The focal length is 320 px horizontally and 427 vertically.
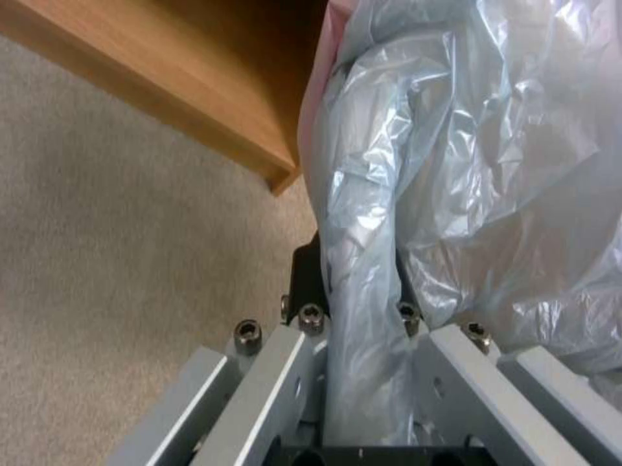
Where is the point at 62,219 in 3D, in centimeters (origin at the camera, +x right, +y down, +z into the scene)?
(-25.6, -1.0, 32.4)

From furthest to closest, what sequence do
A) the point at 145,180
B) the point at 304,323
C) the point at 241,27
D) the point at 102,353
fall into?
the point at 241,27 > the point at 145,180 > the point at 102,353 > the point at 304,323

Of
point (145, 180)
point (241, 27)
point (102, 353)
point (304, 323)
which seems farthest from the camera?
point (241, 27)

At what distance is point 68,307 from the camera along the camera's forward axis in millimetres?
311

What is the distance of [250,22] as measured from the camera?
447mm

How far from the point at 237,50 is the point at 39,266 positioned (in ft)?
0.95

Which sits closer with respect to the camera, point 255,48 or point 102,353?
point 102,353

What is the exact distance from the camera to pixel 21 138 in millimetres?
318

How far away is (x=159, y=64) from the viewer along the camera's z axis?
34.9 cm

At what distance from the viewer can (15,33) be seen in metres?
0.32

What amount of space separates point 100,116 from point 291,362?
1.292 feet

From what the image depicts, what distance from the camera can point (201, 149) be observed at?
433mm

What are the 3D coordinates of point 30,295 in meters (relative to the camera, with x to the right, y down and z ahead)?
(-0.265, 0.045, 0.296)

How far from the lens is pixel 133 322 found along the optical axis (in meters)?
0.34

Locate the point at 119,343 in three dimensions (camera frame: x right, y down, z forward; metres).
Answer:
(-0.200, 0.088, 0.329)

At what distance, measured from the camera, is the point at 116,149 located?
1.209ft

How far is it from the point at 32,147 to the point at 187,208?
0.519 ft

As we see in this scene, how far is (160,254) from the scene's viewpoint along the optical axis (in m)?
0.37

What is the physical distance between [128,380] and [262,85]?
0.31m

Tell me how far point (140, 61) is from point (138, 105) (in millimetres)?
62

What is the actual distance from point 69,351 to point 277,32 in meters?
0.40

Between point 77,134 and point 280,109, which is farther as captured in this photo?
point 280,109

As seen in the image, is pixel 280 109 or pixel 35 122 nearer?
pixel 35 122
